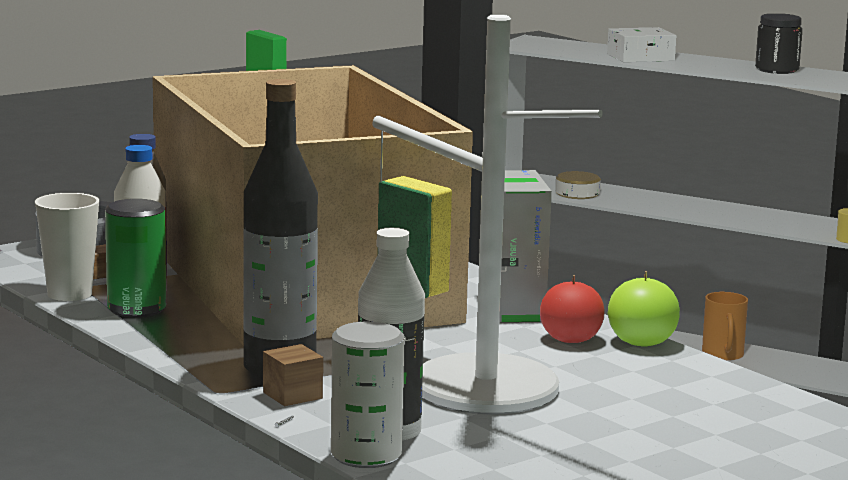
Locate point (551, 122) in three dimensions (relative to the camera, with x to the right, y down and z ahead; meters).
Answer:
(0.445, -0.410, 6.762)

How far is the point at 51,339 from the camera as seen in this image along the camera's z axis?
4461 mm

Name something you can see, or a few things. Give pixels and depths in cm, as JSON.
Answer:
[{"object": "box", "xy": [524, 246], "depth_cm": 216.0}, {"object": "sponge", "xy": [424, 227], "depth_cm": 199.6}]

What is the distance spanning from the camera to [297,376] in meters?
1.917

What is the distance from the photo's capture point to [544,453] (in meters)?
1.818

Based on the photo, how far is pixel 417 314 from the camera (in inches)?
71.44

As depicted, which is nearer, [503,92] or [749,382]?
[503,92]

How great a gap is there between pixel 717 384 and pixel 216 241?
57.2 centimetres

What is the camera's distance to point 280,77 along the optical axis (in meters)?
2.408

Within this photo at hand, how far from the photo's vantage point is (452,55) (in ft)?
11.148

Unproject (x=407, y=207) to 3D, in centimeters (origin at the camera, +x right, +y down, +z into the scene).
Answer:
(-1.7, -3.4, 200.7)

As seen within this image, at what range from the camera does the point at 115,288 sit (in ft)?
7.073

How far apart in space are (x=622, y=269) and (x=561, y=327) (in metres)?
3.032

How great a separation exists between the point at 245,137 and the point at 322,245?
373 mm

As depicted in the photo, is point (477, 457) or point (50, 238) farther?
point (50, 238)

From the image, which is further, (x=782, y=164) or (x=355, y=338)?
(x=782, y=164)

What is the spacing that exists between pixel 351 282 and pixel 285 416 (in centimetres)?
25.6

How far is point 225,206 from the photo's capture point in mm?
2102
